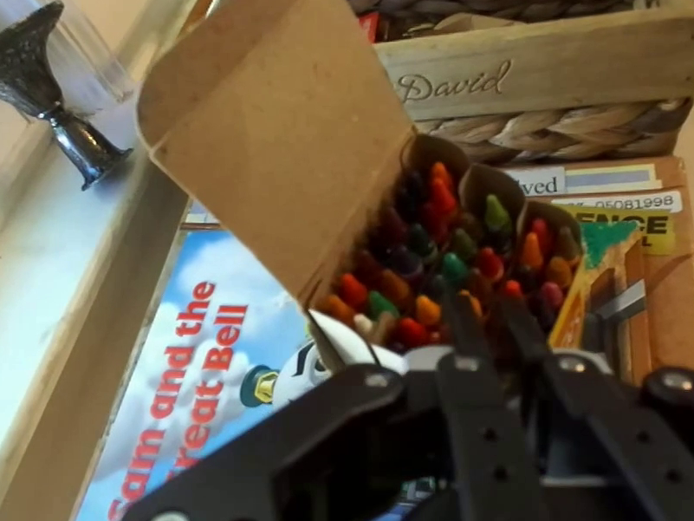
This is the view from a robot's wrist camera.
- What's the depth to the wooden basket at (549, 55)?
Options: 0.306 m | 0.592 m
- 0.306 m
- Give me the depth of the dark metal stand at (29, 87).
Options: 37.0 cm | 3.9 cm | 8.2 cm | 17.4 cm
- 37.0 cm
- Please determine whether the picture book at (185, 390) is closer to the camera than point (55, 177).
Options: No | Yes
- Yes
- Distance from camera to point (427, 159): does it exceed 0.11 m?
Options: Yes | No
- Yes
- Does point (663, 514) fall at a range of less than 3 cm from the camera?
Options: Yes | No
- No
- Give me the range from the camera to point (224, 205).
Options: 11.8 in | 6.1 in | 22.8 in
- 6.1 in
